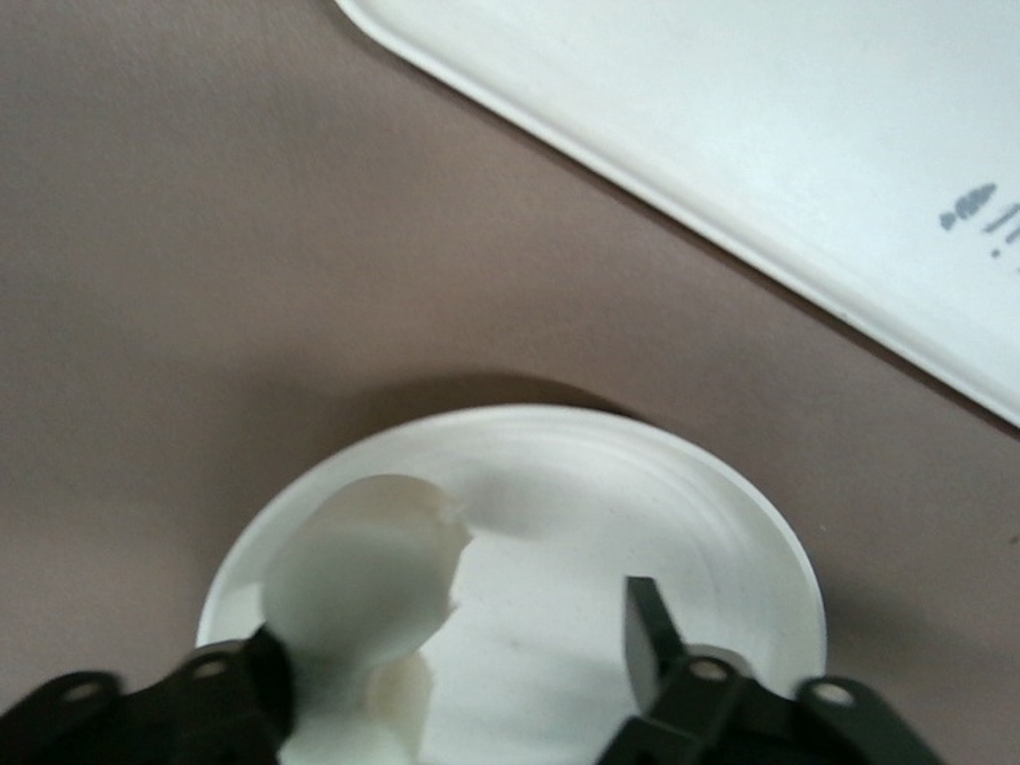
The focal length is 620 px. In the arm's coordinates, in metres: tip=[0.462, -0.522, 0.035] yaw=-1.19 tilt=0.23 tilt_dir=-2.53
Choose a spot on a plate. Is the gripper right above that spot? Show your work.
Plate: at (582, 498)
Where the gripper would land: (476, 545)
Gap right in the picture ≈ 0.035 m
Gap up in the picture ≈ 0.016 m
Picture right, in the arm's axes = (cos(yaw), sin(yaw)) = (cos(-1.19), sin(-1.19)) = (0.372, -0.928)
Picture up, in the arm's axes = (-sin(yaw), cos(yaw)) = (0.928, 0.372)
Move = gap right · picture right + gap up · picture up = 0.035 · (0.372, -0.928) + 0.016 · (0.928, 0.372) = (0.028, -0.027) m
Target = tip + move = (0.462, -0.522) + (0.028, -0.027) = (0.490, -0.549) m
Length of the move = √(0.028² + (-0.027)²) = 0.039 m
Lined up (within 0.02 m)? 0.039 ≥ 0.02, so no
